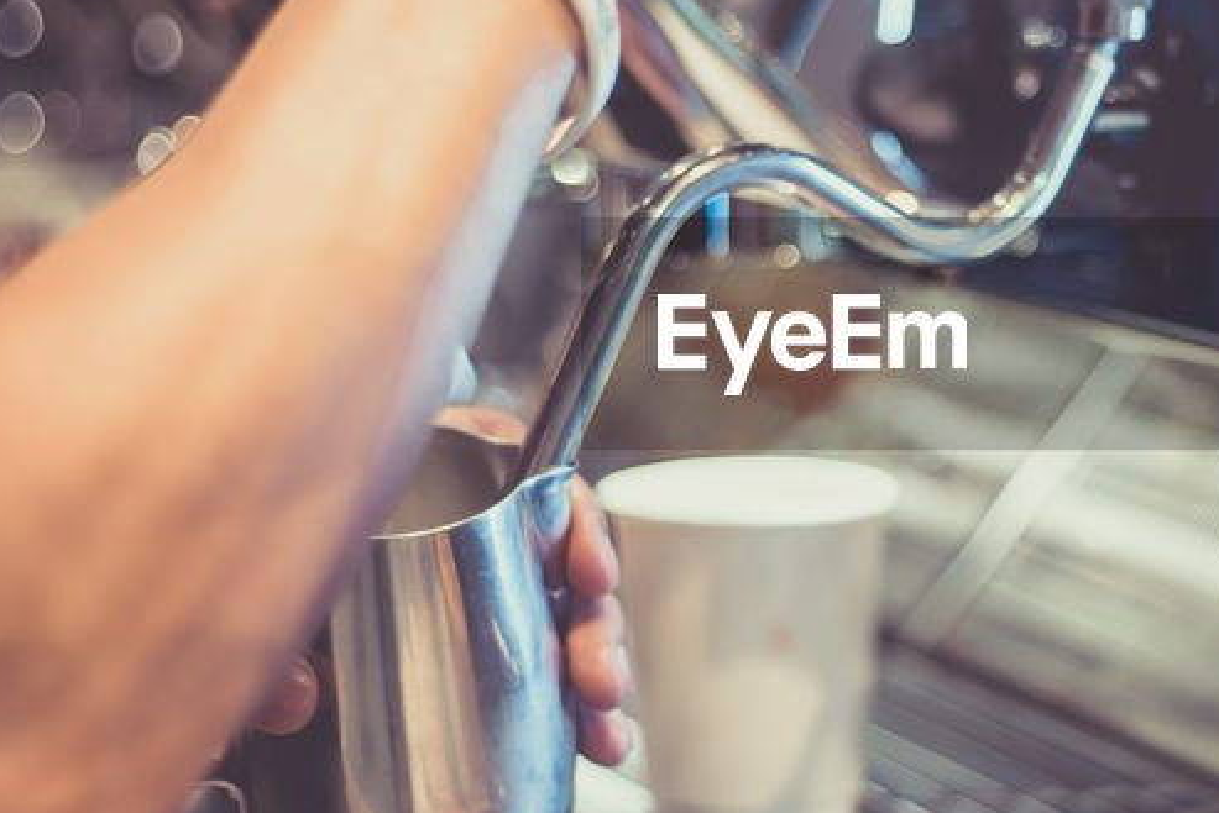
Query: Give me the difference in range between the surface at (1049, 495) and the chrome steam wand at (849, 198), the first being farther. (Unit: m) Round it.
Result: 0.4 meters.
Query: Give me the difference in range between the surface at (715, 757) and the surface at (364, 18), the first being farther. (Unit: m) Round it.
Result: 0.4 meters.
Query: For this image, determine the depth of the white paper cup at (752, 633). (Unit: m) Round it.
Result: 1.2 meters.
Query: what is distance of the surface at (740, 609) to the camera
(Unit: m) Round it.
Result: 1.2 meters.
